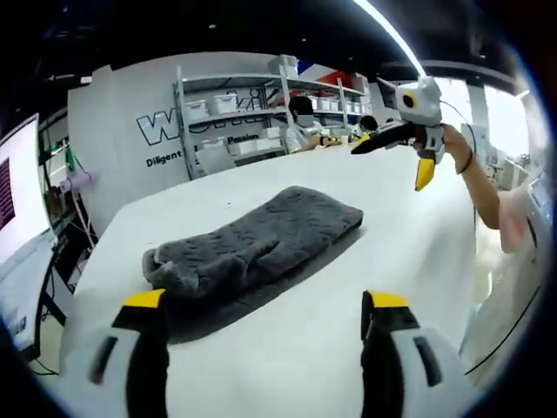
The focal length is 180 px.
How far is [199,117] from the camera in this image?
197.8 cm

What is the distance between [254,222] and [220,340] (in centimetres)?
21.1

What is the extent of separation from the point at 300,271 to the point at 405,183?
49.4 centimetres

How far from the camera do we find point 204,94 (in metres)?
2.385

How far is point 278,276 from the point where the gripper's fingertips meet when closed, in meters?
0.098

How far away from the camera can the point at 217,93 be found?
8.251 ft

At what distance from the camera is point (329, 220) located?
0.289m

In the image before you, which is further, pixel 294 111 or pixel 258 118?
pixel 258 118

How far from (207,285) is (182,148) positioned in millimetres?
2807

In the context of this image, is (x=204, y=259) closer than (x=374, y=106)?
Yes

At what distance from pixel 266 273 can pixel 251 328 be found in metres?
0.069

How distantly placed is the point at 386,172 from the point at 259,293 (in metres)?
0.664

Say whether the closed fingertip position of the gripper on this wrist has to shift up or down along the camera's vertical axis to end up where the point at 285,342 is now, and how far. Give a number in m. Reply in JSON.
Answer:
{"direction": "down", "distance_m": 0.081}

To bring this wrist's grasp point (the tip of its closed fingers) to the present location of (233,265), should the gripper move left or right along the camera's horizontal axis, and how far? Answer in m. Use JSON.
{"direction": "left", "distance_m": 0.042}

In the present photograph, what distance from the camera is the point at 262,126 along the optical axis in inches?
128.02

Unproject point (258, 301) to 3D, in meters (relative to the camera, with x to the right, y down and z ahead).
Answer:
(-0.020, 0.108, 0.195)

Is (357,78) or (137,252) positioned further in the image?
(357,78)

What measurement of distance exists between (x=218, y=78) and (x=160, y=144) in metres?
1.263

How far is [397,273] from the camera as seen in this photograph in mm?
194

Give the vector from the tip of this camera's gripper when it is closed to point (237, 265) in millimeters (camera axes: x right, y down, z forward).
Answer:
(-39, 11, 68)

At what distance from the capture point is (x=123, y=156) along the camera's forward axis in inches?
72.16

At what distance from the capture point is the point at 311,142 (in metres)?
1.646

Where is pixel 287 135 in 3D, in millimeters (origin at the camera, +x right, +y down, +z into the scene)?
(135, -776, 1807)

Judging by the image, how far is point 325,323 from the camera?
0.525ft

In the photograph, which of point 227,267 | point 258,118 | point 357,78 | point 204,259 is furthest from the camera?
point 357,78

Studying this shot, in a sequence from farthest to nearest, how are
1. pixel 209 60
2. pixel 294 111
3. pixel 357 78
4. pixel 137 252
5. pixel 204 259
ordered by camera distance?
pixel 357 78, pixel 209 60, pixel 294 111, pixel 137 252, pixel 204 259

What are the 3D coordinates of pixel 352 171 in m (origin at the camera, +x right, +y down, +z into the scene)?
(0.313, -0.156, 0.685)
